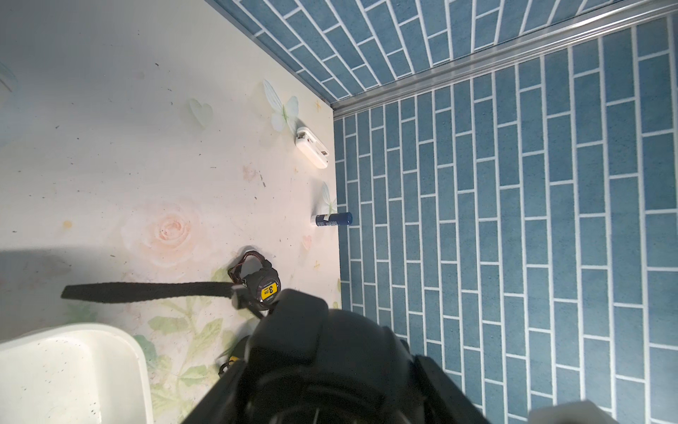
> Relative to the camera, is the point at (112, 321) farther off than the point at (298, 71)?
No.
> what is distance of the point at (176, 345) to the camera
Depth: 29.0 centimeters.
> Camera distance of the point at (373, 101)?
I'd say 63.3 centimeters.
